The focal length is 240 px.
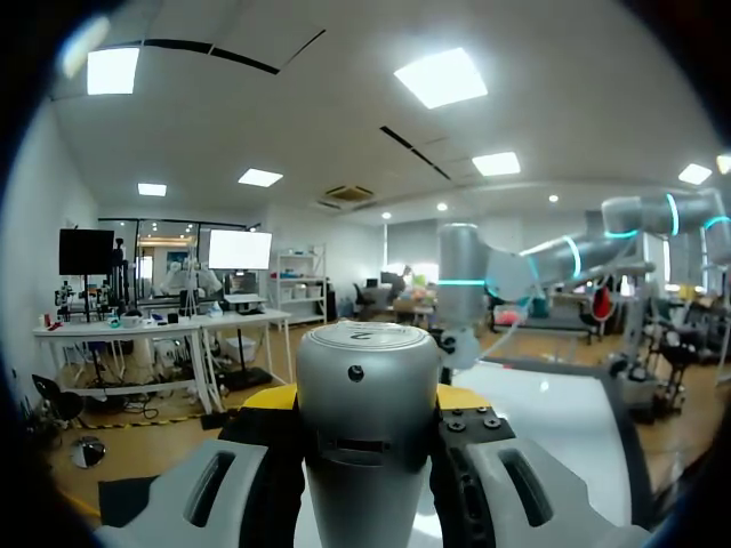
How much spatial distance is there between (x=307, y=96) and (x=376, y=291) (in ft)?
14.41

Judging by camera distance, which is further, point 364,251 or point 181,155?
point 364,251

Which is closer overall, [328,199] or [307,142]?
[307,142]

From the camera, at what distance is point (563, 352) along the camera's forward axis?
7.073 feet

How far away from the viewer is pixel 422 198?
4323mm

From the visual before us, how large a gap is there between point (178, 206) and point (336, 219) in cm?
373.2

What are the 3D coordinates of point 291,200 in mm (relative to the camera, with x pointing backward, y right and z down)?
(-4513, -1599, -1665)

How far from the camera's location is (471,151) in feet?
8.40

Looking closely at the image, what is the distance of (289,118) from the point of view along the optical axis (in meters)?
1.92

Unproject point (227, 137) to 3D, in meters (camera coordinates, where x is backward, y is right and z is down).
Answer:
(-2.031, -1.628, -1.654)

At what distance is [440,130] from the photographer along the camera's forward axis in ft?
7.20

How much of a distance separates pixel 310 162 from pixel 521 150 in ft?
9.28

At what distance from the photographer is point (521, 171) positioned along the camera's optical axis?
2.86m

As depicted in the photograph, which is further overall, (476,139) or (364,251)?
(364,251)

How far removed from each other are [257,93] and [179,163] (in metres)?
1.85

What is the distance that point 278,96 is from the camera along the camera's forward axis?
1.55 metres

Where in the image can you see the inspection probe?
[368,424]

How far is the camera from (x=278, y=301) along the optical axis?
434.9cm
